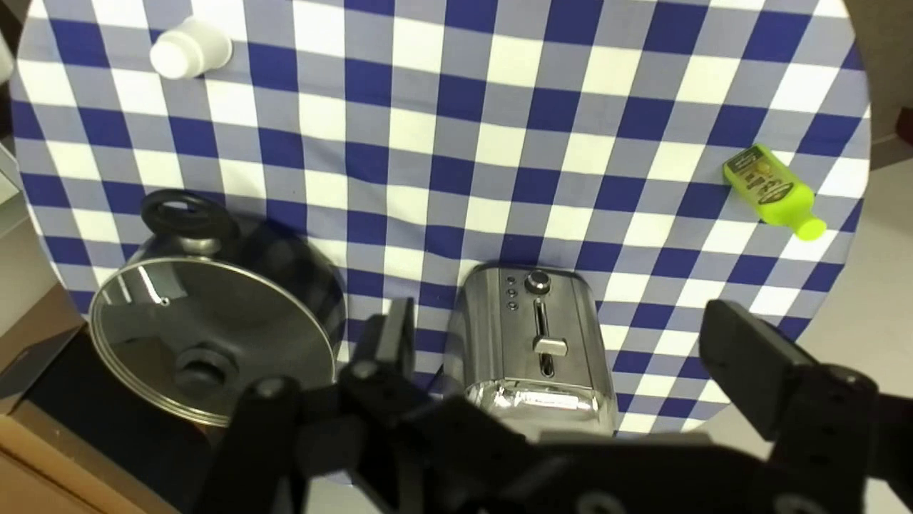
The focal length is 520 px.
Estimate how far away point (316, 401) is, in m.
0.11
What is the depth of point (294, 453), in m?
0.09
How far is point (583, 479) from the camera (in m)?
0.08
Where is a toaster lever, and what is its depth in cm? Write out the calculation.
Location: (551, 346)
Edges: (532, 345), (567, 348)
Size in pixels = √((567 − 532)² + (348 − 345)²) = 35 px
Physical size ≈ 3.1 cm
Distance from the camera = focal length × physical size ÷ size in pixels = 520 × 3.1 ÷ 35 = 46.1 cm
